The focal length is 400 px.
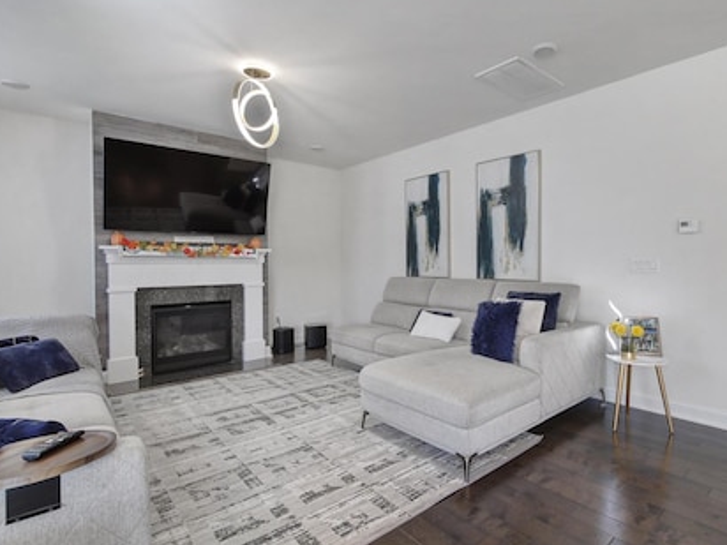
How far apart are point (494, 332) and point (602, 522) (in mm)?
1312

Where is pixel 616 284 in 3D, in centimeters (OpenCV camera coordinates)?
(210, 10, 292)

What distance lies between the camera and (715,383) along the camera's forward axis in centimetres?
235

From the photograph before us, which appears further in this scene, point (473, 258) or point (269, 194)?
point (269, 194)

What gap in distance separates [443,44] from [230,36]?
138 centimetres

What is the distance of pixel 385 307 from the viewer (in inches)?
191

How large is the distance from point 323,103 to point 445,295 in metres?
2.24

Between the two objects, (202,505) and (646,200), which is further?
(646,200)

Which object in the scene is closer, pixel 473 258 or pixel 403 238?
pixel 473 258

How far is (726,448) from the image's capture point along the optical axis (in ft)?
6.71

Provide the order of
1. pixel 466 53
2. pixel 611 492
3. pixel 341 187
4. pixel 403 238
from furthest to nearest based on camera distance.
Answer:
pixel 341 187, pixel 403 238, pixel 466 53, pixel 611 492

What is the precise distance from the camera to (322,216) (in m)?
6.25

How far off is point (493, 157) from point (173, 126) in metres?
3.46

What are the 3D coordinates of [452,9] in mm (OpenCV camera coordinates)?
(543, -1517, 2238)

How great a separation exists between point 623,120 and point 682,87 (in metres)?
0.43

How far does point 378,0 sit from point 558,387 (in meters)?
2.64

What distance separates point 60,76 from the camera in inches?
145

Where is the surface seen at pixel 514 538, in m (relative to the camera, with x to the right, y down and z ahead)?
(0.65, 1.13, 1.59)

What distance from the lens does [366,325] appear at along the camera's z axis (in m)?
4.68

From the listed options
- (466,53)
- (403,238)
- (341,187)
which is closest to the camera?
(466,53)

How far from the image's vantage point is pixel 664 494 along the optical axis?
1.71 meters

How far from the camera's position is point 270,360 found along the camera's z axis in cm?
510

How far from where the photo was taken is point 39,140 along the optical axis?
4774mm
